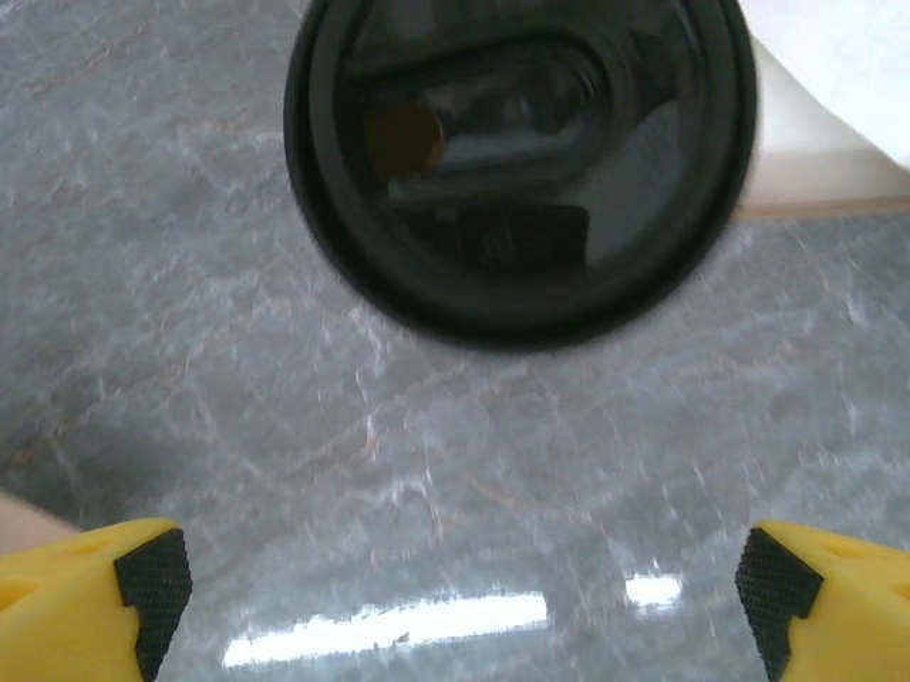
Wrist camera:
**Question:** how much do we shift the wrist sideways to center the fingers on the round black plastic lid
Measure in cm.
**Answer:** right by 0.9 centimeters

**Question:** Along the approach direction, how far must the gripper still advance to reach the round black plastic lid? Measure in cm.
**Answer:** 2.5 centimeters

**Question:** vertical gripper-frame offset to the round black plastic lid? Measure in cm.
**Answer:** up by 5.7 centimeters

